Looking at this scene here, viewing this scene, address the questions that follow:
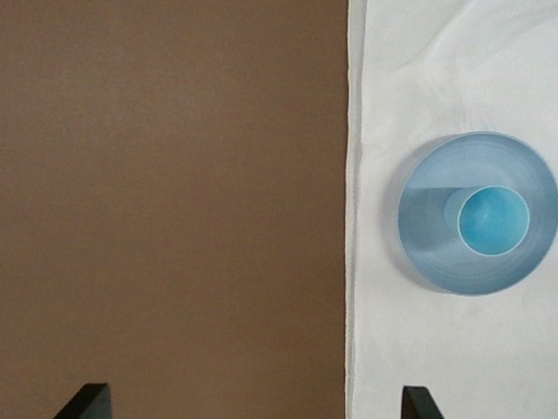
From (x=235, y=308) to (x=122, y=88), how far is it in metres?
0.299

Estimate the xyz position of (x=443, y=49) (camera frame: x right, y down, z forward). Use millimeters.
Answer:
(193, -188, 581)

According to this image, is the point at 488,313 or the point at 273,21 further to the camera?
the point at 488,313

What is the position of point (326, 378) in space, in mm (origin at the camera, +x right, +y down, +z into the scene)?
(62, 221, 633)

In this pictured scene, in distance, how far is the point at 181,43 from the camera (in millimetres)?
582

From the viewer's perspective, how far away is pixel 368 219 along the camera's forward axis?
0.607m

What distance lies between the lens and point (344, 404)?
638 mm

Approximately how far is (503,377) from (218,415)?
378 mm

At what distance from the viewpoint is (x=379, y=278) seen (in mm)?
616

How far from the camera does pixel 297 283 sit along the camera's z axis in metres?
0.618

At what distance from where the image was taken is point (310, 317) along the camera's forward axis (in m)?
0.624

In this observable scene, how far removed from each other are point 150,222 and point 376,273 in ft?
0.940

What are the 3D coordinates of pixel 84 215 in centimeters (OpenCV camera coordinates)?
(-23.8, 0.8, 60.8)

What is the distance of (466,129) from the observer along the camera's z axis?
0.593 meters

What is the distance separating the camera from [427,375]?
63.1cm

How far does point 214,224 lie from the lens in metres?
0.609

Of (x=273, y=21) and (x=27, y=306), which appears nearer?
(x=273, y=21)

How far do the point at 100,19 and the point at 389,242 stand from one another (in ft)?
1.418

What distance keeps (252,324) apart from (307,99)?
28.6 centimetres

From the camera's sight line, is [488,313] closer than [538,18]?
No

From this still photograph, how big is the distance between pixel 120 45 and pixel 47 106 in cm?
11.3
